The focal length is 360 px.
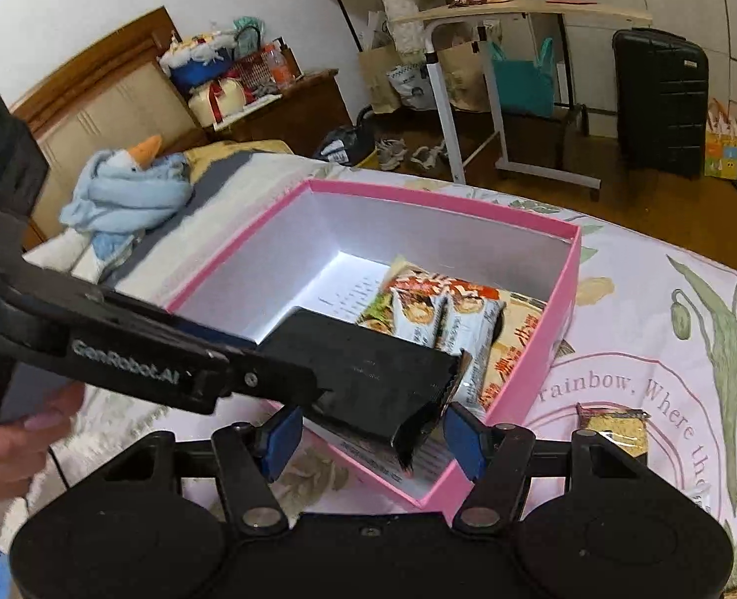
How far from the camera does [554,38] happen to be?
1008 millimetres

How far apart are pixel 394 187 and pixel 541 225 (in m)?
0.133

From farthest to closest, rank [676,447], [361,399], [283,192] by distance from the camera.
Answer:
1. [283,192]
2. [676,447]
3. [361,399]

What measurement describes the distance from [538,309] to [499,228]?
0.068m

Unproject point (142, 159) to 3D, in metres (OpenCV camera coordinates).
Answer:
(-0.590, -0.381, 0.792)

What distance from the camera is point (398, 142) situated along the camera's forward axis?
1.476m

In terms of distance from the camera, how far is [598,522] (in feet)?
0.145

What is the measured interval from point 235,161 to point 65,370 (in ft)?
3.005

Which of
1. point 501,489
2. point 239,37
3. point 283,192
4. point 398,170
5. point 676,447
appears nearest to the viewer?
point 501,489

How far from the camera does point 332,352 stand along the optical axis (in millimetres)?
164

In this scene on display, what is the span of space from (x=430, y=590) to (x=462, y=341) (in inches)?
8.11

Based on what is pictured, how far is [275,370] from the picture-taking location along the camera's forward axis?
0.469 ft

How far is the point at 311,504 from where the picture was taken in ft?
0.823

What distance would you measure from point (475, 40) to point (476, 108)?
1.215ft

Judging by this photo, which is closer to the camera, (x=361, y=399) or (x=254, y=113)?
(x=361, y=399)

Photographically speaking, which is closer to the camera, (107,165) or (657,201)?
(107,165)

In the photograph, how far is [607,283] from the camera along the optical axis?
299 mm

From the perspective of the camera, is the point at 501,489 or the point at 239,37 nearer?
the point at 501,489

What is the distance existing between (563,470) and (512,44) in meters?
1.733

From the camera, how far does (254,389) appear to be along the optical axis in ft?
0.451

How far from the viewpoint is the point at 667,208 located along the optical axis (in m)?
0.885

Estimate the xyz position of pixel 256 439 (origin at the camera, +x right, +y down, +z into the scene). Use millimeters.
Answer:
(-31, 39, 95)

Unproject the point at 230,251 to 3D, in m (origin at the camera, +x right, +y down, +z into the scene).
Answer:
(-0.135, -0.048, 0.344)
